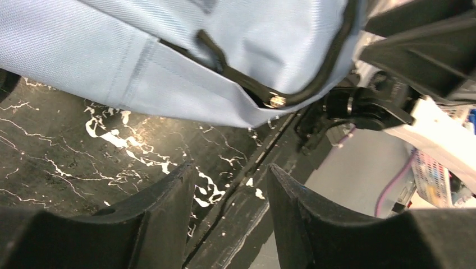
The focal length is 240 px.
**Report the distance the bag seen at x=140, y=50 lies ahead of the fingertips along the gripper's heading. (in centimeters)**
7.3

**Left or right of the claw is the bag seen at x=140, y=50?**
left

